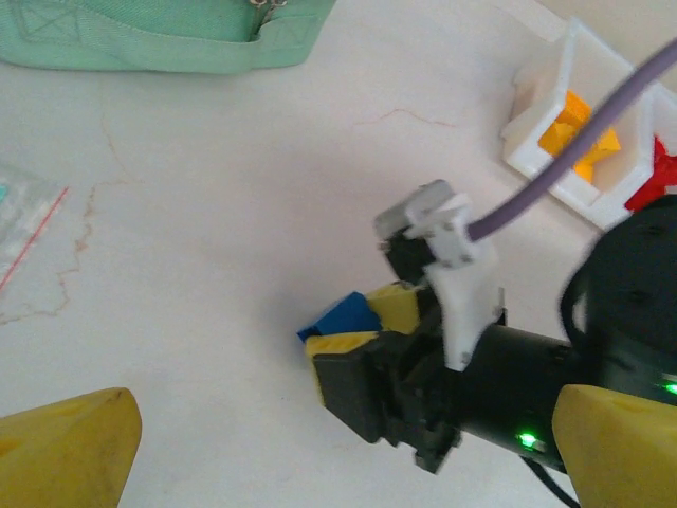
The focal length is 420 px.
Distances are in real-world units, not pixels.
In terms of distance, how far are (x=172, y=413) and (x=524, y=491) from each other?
0.937 ft

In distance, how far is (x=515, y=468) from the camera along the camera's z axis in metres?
0.341

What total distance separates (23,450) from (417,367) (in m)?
0.153

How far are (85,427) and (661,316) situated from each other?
0.471 feet

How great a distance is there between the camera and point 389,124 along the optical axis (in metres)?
0.392

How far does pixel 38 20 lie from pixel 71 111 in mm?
55

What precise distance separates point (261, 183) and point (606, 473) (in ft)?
0.929

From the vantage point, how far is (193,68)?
29.1cm

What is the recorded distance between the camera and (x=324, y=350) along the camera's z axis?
233 mm

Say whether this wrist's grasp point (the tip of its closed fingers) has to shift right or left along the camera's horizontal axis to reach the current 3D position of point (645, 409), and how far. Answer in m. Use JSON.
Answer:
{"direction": "right", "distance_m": 0.056}

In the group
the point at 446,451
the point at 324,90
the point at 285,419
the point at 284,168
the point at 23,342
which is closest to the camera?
the point at 446,451

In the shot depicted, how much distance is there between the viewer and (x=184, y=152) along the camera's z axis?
0.302 metres

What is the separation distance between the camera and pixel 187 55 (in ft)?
0.920

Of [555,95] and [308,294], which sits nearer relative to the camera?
[308,294]

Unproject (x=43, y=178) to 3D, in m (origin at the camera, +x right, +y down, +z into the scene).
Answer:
(-0.186, -0.047, 0.259)

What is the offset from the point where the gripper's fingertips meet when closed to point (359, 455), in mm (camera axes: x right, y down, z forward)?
(13, 107, 198)

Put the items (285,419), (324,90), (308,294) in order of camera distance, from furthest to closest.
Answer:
(324,90) → (308,294) → (285,419)

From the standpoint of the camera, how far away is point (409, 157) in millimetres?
390

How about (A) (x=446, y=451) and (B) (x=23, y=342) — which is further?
(B) (x=23, y=342)

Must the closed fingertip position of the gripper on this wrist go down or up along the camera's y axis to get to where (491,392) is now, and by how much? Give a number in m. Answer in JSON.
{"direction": "down", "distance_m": 0.026}

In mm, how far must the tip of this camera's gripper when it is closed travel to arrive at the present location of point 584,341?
94

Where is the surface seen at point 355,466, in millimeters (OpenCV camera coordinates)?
(12, 148, 288)

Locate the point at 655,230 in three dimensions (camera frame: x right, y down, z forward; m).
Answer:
(0.097, -0.007, 0.126)

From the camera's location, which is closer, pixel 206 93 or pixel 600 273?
pixel 600 273

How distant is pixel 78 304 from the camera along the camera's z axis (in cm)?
24.8

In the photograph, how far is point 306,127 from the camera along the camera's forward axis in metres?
0.352

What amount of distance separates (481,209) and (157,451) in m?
0.340
